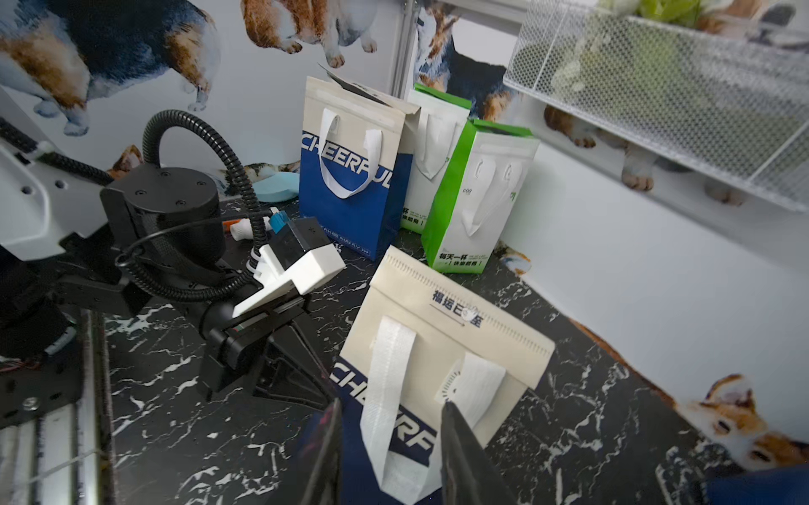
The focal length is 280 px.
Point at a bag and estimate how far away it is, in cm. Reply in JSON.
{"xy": [493, 156], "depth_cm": 44.8}
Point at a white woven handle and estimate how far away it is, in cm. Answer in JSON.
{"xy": [372, 144], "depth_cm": 44.4}
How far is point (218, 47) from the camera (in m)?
0.535
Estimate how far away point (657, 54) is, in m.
0.319
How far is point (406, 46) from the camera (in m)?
0.737
